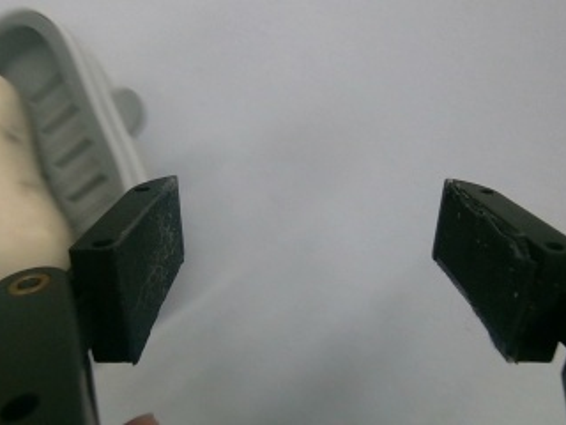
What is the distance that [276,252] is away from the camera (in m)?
0.189

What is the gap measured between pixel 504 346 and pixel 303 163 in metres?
0.139

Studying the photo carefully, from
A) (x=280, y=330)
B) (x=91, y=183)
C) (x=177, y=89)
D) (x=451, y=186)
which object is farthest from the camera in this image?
(x=177, y=89)

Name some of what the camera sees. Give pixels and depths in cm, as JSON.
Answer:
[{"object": "grey dish", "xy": [73, 151], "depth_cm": 15.5}]

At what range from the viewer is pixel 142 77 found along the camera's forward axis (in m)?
0.208

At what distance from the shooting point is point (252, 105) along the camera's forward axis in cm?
20.9

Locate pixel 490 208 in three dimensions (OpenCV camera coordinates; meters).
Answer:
(0.047, -0.001, 0.087)

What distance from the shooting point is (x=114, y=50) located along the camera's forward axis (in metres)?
0.211

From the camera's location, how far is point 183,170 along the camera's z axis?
196 millimetres

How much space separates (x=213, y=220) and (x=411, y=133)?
11.8 centimetres

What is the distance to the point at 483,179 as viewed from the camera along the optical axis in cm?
20.9

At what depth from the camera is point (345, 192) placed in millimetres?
200

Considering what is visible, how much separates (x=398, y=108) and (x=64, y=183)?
0.172m

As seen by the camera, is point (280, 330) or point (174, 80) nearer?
point (280, 330)

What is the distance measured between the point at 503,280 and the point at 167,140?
0.168 m

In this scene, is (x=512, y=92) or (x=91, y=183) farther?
(x=512, y=92)

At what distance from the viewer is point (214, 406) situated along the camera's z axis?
168 millimetres

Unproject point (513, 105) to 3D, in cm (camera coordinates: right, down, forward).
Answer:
(13.6, -6.3, 22.4)
